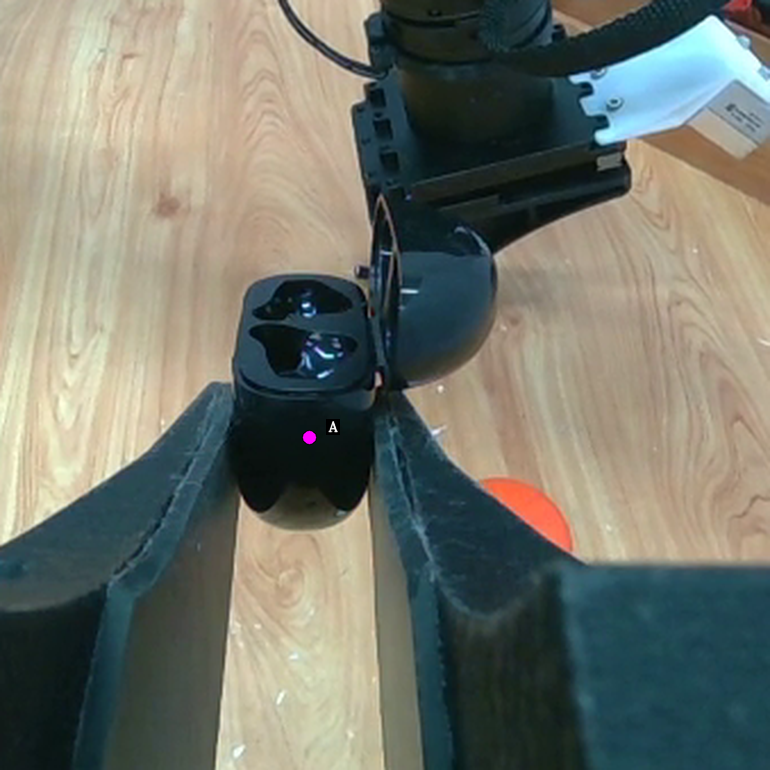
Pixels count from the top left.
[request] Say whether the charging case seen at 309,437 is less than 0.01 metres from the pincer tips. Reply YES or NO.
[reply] NO.
